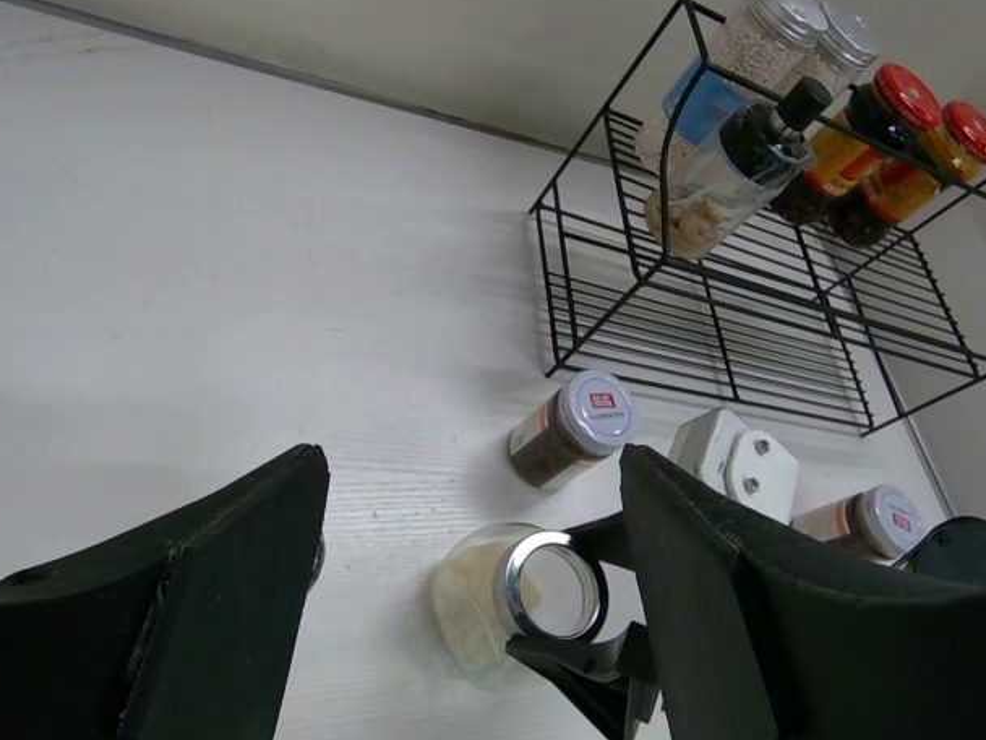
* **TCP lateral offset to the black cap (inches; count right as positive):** +8
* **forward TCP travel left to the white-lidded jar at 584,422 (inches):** 7
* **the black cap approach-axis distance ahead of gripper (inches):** 12
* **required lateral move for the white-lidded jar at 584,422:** right
